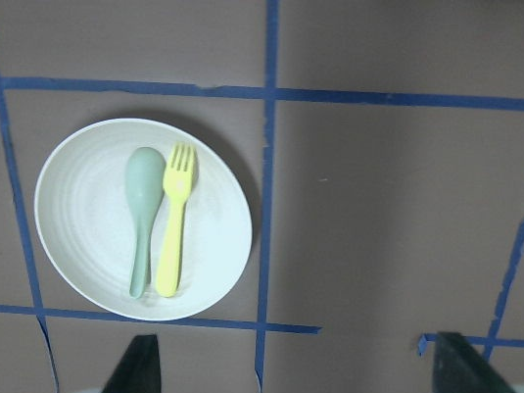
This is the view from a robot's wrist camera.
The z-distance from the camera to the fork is 0.40 metres.
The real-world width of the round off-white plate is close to 0.20 metres.
